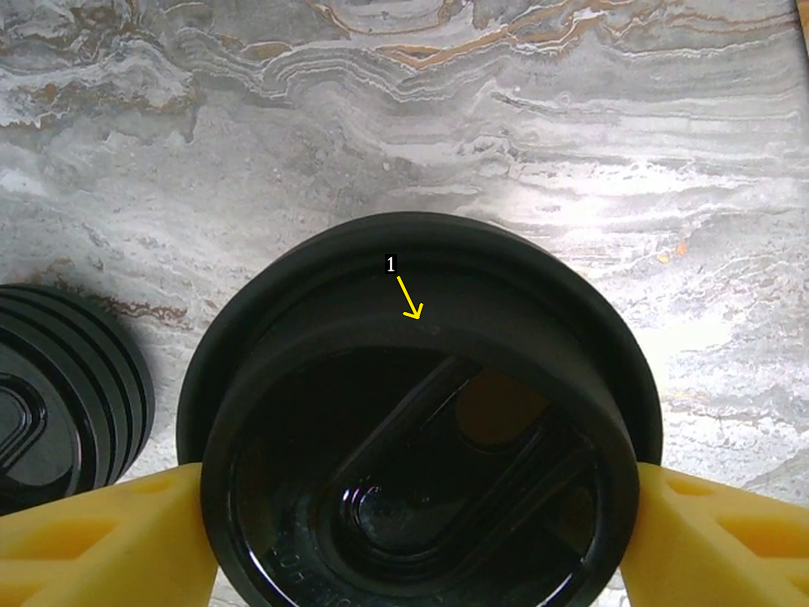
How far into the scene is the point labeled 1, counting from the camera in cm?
6.8 centimetres.
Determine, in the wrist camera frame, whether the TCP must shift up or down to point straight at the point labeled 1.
Up.
